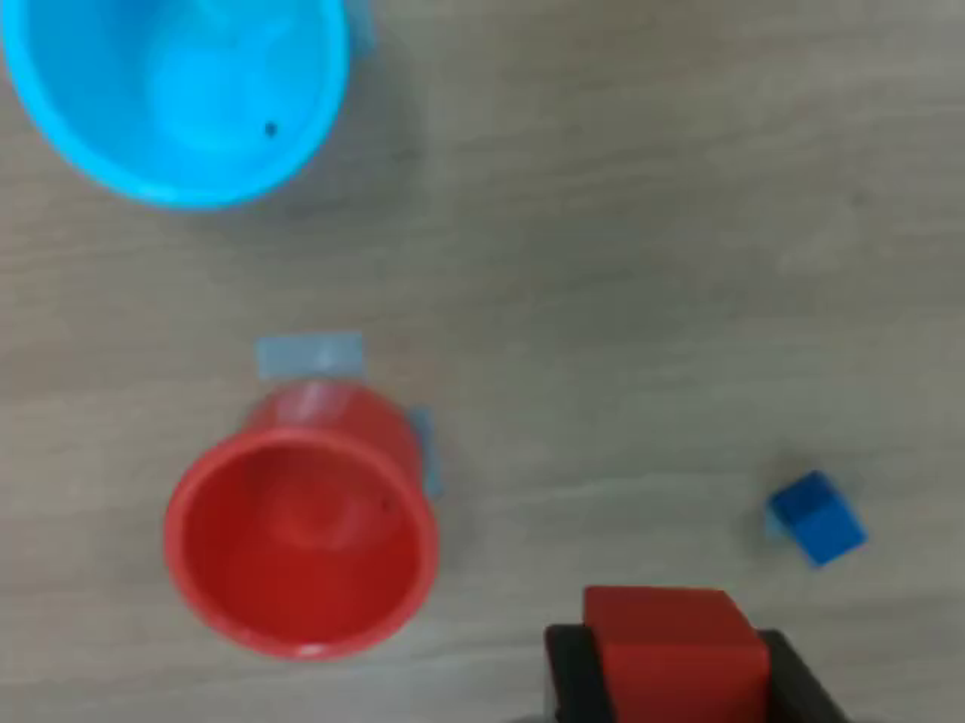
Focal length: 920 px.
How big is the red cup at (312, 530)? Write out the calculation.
Real span ≈ 10.3 cm
Opposite edges: (208, 623), (417, 439)
Apparent span = √((417 - 208)² + (623 - 439)²) = 278 px
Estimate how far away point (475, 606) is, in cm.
42.0
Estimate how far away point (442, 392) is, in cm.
38.4
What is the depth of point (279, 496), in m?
0.392
